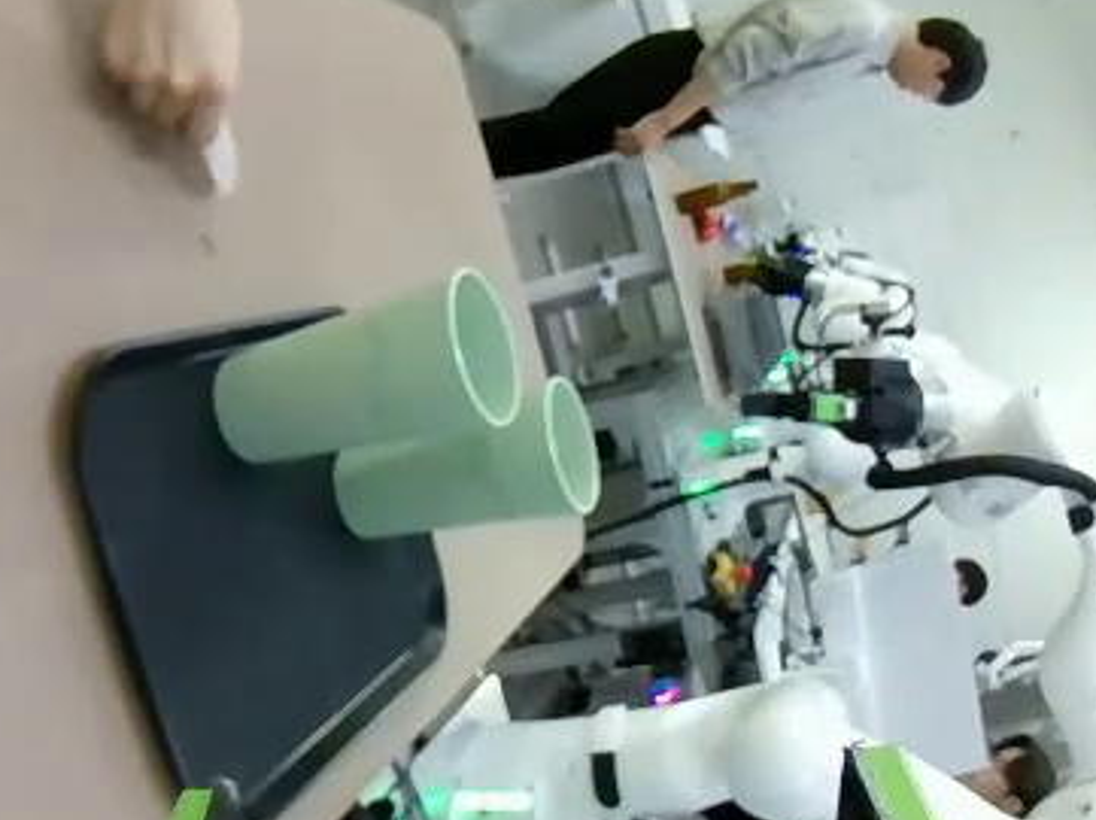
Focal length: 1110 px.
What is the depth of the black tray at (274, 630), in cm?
65.0
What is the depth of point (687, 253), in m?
2.36
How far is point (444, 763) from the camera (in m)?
1.07
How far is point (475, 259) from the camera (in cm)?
108.0
